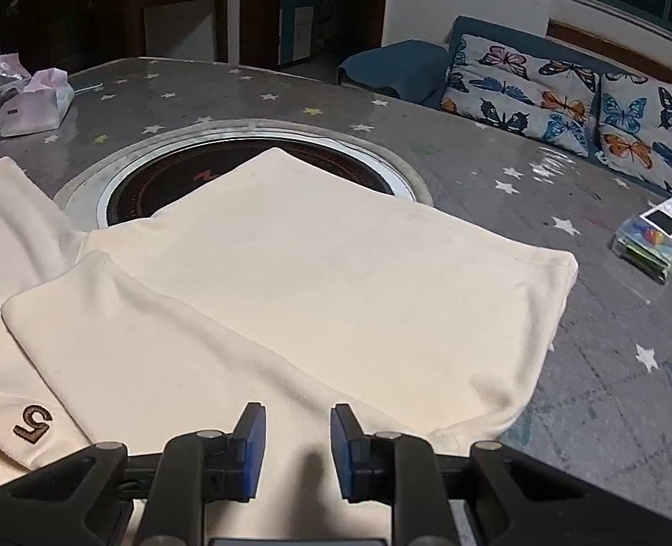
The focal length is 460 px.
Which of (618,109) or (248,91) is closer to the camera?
(248,91)

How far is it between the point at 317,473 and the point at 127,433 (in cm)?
8.0

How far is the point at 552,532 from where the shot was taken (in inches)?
2.06

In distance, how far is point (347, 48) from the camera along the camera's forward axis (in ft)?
12.021

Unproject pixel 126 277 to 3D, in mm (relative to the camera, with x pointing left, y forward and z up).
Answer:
(116, 235, -2)

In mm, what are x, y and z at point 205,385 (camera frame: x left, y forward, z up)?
(57, 193, -49)

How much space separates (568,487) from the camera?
0.216 feet

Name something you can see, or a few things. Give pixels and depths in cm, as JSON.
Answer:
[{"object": "cream garment", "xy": [297, 272], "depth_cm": 28.4}, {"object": "round hob", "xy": [149, 180], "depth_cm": 38.0}, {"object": "sleeve", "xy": [2, 210], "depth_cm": 29.7}, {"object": "desk", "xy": [605, 432], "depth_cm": 21.0}]

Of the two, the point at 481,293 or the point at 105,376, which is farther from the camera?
the point at 481,293

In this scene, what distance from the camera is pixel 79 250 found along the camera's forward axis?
10.27 inches

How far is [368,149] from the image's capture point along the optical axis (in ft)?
1.513

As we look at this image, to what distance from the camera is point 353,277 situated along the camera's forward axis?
0.936 ft

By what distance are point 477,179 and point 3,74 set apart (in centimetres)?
64.3

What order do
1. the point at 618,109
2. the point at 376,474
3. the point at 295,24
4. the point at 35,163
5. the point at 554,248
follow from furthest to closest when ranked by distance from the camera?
the point at 295,24, the point at 618,109, the point at 35,163, the point at 554,248, the point at 376,474

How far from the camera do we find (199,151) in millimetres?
432

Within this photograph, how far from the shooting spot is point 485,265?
30.6 cm

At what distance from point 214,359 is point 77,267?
11.1cm

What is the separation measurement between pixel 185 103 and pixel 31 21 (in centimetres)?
376.5
